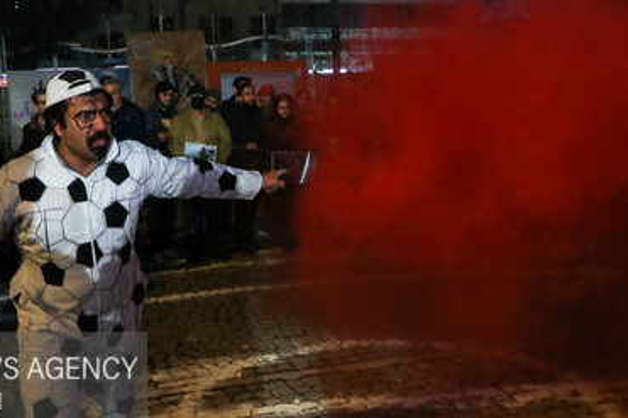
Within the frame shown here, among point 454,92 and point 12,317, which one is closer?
point 12,317

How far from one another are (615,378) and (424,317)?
1.81 meters

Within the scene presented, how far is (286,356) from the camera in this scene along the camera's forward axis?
5.98 m

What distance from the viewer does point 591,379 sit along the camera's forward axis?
17.5 ft

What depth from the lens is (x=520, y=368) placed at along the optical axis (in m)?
5.59

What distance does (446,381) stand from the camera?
538 centimetres

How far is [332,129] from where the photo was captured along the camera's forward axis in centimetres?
1099

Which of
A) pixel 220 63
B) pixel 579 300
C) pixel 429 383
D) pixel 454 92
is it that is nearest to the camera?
pixel 429 383

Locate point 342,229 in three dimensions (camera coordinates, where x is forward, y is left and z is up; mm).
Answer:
(10708, -397, -278)

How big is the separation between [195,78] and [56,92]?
1090 cm

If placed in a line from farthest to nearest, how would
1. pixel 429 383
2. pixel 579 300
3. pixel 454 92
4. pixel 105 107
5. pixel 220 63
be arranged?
pixel 220 63
pixel 454 92
pixel 579 300
pixel 429 383
pixel 105 107

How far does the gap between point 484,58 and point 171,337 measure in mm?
5911

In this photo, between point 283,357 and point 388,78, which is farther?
point 388,78

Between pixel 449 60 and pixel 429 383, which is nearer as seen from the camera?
pixel 429 383

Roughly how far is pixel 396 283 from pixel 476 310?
115cm

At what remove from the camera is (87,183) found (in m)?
3.38

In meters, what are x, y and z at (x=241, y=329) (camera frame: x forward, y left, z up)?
(6.64, 0.63, -1.03)

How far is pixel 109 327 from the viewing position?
11.5 feet

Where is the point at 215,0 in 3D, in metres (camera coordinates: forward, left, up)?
(50.40, 6.52, 13.84)

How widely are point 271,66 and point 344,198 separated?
4.79 m

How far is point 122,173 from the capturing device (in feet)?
11.4

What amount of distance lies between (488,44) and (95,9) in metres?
43.1

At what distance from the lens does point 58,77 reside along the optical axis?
136 inches
